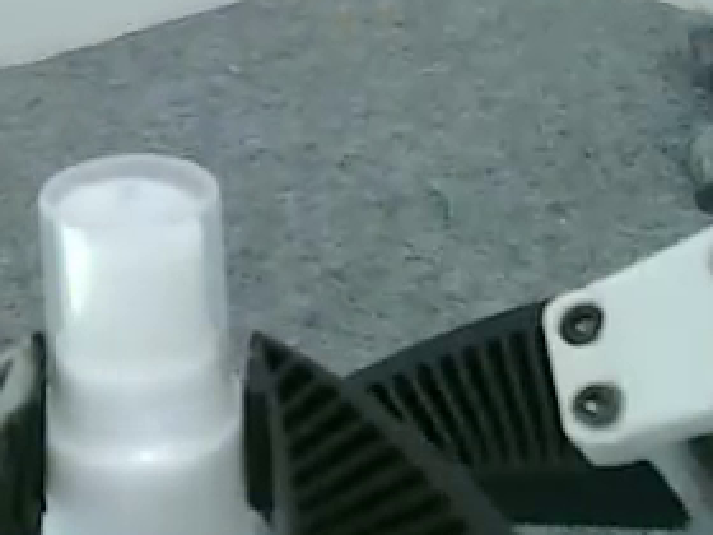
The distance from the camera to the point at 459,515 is 0.10m.
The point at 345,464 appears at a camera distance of 0.11m.
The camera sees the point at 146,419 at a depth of 0.12m.
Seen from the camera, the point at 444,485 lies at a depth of 0.10m.
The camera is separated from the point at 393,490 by 0.10m.
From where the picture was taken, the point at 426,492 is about 0.10m away.
